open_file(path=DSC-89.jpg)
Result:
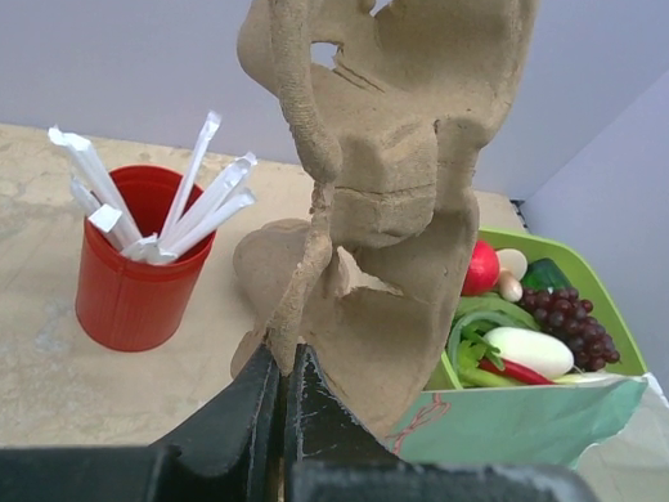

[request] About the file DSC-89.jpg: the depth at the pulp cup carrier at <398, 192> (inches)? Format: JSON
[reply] {"answer_in": 5.1}
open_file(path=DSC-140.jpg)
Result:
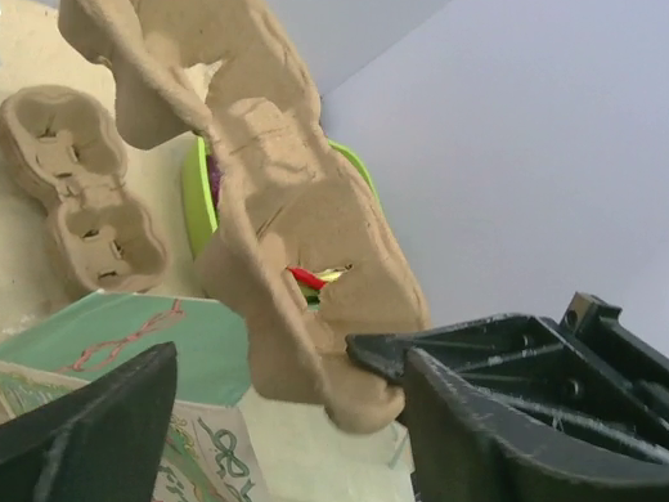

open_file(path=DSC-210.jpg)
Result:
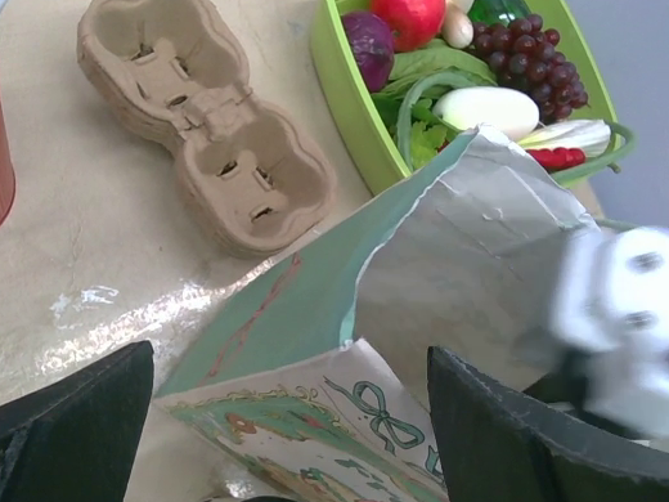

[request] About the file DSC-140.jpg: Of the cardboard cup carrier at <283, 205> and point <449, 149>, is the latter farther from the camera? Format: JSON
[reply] {"answer": true}
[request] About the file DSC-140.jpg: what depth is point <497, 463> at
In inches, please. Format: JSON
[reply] {"answer_in": 2.8}
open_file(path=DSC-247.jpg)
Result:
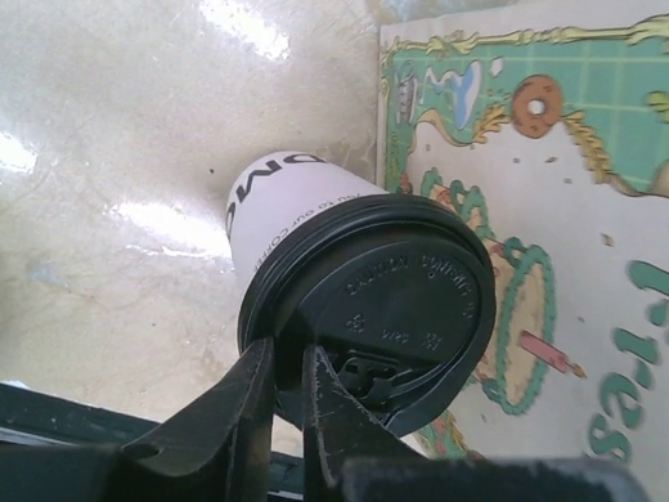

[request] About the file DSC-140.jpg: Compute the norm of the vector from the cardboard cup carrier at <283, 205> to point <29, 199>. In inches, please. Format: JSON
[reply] {"answer_in": 16.1}
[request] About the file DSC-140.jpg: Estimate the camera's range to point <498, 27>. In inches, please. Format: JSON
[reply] {"answer_in": 31.6}
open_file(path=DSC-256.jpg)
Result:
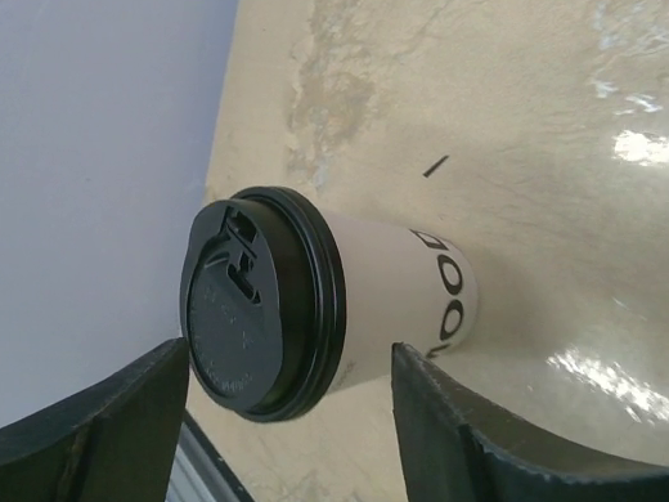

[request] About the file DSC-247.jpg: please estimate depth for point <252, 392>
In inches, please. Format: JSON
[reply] {"answer_in": 4.0}
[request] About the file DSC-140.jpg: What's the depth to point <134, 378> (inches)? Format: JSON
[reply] {"answer_in": 4.3}
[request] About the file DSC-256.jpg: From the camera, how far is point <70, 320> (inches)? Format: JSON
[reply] {"answer_in": 17.6}
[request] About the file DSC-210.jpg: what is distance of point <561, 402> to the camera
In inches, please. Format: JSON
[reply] {"answer_in": 5.7}
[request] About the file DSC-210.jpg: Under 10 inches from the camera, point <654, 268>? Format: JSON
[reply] {"answer": true}
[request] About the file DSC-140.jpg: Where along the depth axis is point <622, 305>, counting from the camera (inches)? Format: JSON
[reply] {"answer_in": 27.5}
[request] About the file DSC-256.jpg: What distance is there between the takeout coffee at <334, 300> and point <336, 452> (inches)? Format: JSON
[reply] {"answer_in": 7.3}
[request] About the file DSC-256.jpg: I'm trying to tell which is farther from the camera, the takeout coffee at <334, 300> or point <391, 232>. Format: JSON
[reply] {"answer": "point <391, 232>"}
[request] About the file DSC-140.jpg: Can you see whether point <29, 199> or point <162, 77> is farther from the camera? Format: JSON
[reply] {"answer": "point <29, 199>"}
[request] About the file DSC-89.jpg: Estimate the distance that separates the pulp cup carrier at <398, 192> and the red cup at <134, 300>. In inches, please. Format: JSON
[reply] {"answer_in": 13.4}
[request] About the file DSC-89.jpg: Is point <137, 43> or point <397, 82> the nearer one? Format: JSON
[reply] {"answer": "point <397, 82>"}
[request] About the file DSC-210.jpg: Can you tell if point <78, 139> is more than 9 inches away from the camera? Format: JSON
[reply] {"answer": true}
